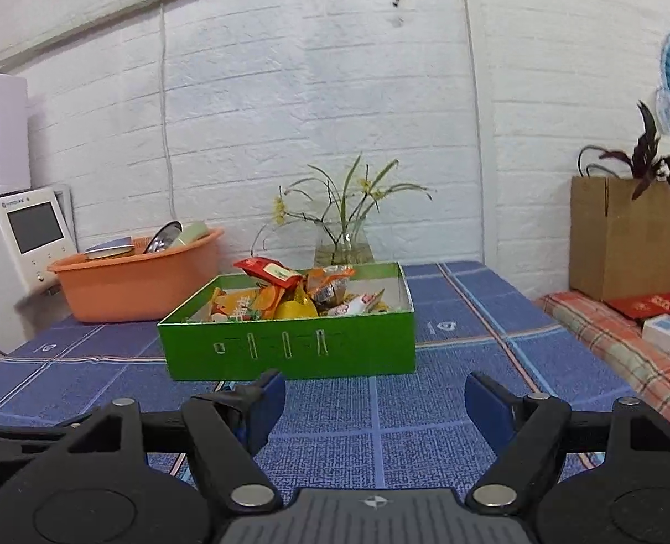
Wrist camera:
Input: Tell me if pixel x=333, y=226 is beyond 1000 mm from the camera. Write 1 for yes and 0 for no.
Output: 0
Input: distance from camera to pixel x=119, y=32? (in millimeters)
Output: 754 mm
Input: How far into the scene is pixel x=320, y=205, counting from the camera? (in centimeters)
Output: 83.5 cm
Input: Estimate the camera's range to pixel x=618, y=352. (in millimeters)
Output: 521 mm
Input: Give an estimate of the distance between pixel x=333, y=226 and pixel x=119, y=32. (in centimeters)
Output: 70.4 cm
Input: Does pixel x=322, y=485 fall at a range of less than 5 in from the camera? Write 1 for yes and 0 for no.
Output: 0
